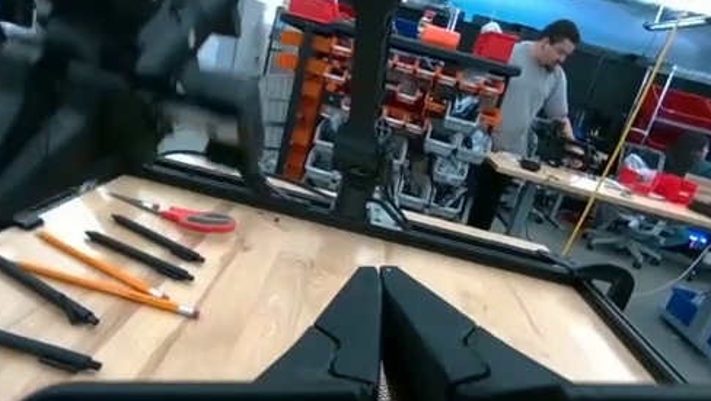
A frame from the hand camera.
Pixel (472, 333) — depth? [centimetres] A rough figure will do. Digits only.
=> 7
Which one is closer to the lens, pixel (401, 140) or pixel (213, 223), in this image?
=> pixel (213, 223)
What's nearer the camera in this picture, pixel (370, 368) or pixel (567, 165)?
=> pixel (370, 368)
